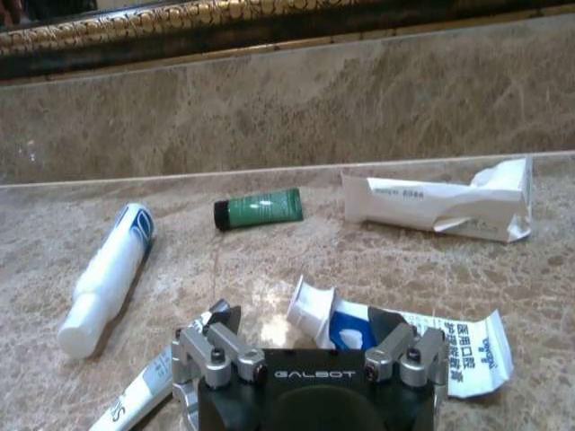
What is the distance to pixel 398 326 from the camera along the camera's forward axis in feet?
0.503

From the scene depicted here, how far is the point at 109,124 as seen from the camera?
1.461 feet

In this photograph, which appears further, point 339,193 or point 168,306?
point 339,193

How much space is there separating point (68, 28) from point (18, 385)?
340 mm

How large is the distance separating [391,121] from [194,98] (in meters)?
0.273

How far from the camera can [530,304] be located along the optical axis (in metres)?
0.223

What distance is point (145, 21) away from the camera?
0.366 metres

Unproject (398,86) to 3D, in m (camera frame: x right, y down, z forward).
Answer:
(0.139, -0.131, 0.373)

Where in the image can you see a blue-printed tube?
[346, 326]

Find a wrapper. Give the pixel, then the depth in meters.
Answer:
(436, 203), 0.274 meters

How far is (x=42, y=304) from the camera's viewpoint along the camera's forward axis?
0.950 feet

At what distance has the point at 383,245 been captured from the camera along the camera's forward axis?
11.42 inches

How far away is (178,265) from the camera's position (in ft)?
1.007

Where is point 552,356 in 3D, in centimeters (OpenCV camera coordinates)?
(17.5, 6.7, 19.4)

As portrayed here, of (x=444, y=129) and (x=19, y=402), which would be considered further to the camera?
(x=444, y=129)

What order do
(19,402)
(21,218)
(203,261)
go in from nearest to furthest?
(19,402)
(203,261)
(21,218)

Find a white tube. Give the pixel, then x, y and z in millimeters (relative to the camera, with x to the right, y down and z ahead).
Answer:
(103, 277), at (-162, 36, 253)

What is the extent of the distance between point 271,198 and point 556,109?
361 mm

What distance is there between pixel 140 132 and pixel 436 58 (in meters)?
0.419

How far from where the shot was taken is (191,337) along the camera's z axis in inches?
5.76
